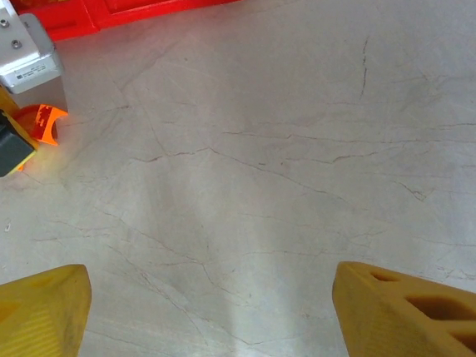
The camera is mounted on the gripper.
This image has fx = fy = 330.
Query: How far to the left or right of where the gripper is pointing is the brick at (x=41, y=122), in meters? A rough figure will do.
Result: Left 0.15 m
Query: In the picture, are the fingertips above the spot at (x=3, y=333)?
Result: Yep
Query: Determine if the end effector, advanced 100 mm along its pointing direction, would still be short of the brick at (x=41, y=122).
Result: Yep
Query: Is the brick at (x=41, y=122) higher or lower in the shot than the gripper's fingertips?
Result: Higher
